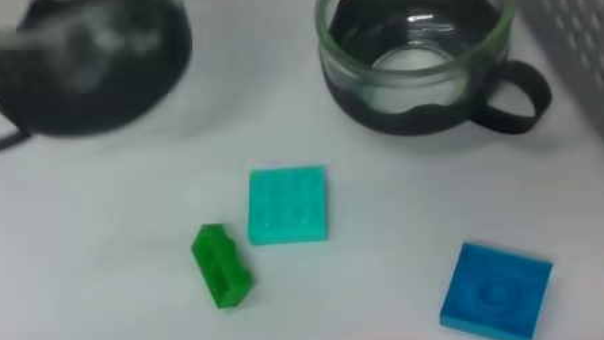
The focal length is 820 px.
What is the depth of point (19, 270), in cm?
36.4
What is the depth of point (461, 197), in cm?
33.2
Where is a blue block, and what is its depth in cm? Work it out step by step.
Location: (499, 286)
Endpoints: (484, 335), (506, 253)
Size in the image = sqrt((506 - 484)^2 + (335 - 253)^2) = 85 px
True size: about 3.3 cm
Depth = focal length * true size / size in the image = 820 * 3.3 / 85 = 31.8 cm
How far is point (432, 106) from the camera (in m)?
0.32
